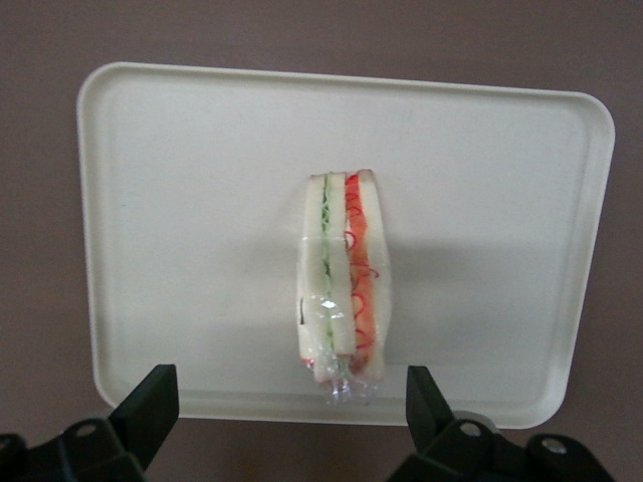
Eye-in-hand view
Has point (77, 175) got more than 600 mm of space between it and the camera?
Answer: no
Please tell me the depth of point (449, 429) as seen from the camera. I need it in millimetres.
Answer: 105
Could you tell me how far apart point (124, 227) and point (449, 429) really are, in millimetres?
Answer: 272
